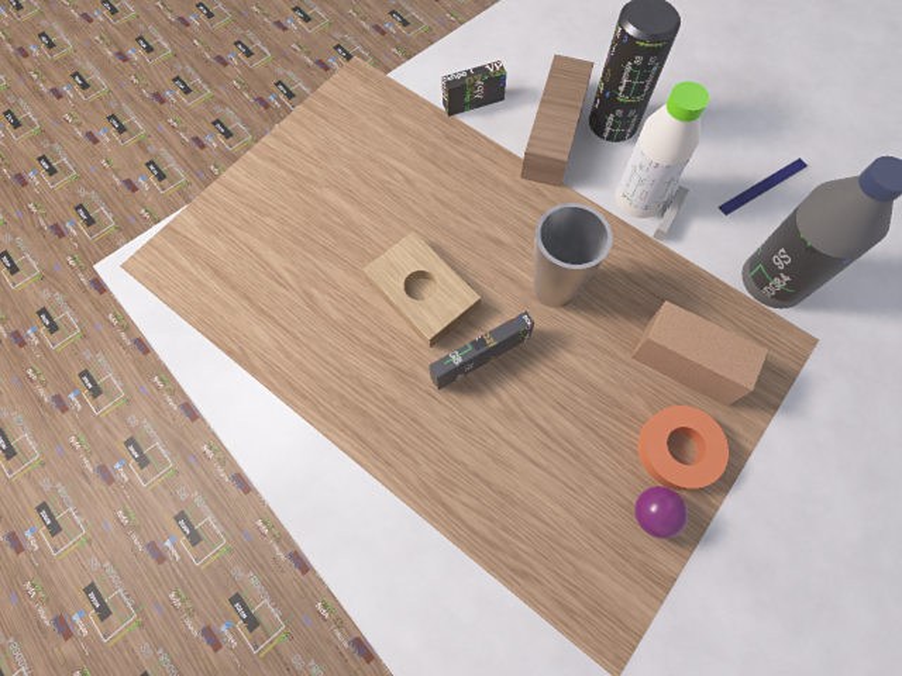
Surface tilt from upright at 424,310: 90°
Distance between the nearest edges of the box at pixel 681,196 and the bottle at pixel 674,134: 0.5 cm
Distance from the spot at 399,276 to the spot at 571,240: 15.8 cm
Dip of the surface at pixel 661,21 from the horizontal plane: 0°
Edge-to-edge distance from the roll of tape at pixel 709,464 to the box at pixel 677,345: 2.3 cm
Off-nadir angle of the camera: 22°
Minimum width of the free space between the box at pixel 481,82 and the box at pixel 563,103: 4.2 cm
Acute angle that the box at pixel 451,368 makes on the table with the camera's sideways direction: 31°
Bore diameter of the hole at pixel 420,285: 3.1 cm
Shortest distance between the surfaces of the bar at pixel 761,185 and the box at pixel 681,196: 3.5 cm
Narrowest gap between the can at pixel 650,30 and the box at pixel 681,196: 7.9 cm
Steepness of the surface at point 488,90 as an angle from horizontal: 90°
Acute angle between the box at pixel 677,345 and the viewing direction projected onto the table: 59°
